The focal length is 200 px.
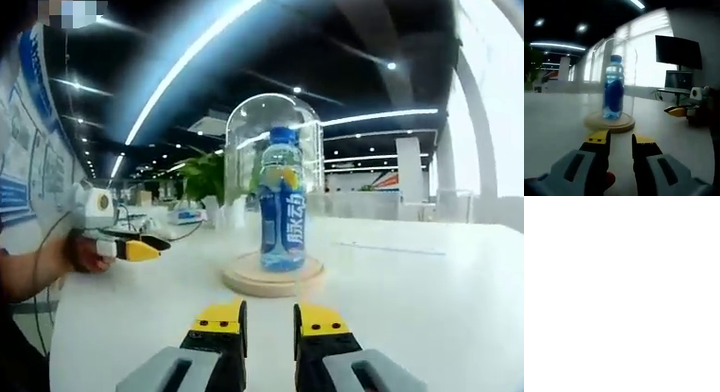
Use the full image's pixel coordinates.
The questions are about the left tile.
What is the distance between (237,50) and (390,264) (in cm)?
293.5

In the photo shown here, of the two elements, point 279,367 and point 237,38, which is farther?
point 237,38

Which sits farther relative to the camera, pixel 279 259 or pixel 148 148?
pixel 148 148

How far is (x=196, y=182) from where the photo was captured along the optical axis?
670mm

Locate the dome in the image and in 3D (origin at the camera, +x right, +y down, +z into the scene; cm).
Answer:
(273, 177), at (1.6, -2.6, 27.1)

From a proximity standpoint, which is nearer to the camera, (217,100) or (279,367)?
(279,367)

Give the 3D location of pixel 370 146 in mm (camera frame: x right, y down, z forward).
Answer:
(2957, -1391, 4823)

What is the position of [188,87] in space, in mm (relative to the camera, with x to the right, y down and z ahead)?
(-1285, -1898, 2945)

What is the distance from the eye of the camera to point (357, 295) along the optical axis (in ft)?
0.660

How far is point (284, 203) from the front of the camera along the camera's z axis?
0.267 metres

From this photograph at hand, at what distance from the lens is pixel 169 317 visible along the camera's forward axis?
15.7cm

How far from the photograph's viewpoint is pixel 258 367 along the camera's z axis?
10.0 cm

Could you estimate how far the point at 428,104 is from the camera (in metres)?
2.560

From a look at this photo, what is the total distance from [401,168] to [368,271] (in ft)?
16.800

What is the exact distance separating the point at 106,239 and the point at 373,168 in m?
5.464

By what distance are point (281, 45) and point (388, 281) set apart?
2853 millimetres

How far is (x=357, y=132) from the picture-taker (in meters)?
4.261

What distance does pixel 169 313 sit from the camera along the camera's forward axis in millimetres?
165
